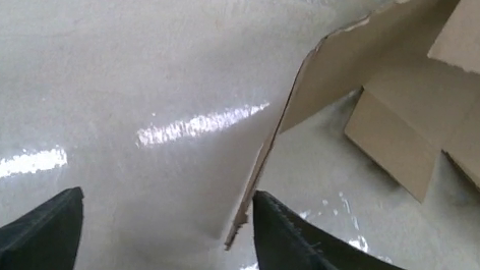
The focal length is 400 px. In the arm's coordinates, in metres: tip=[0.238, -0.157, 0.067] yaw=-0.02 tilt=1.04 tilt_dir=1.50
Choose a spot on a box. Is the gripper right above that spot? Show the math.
Box: pixel (454, 104)
Spot straight below the gripper: (161, 204)
Gap right in the picture ≈ 0.170 m
Gap up in the picture ≈ 0.057 m
Picture right, in the arm's axes = (cos(yaw), sin(yaw)) = (cos(-0.02), sin(-0.02)) = (1.000, -0.020)
Picture up, in the arm's axes = (-sin(yaw), cos(yaw)) = (0.020, 1.000)
Move = gap right * picture right + gap up * picture up = 0.170 * (1.000, -0.020) + 0.057 * (0.020, 1.000) = (0.171, 0.054) m
Goal = tip + move = (0.238, -0.157) + (0.171, 0.054) = (0.409, -0.103) m
Distance to move = sqrt(0.171^2 + 0.054^2) = 0.179 m
Lined up (within 0.02 m)? 0.179 >= 0.02, so no
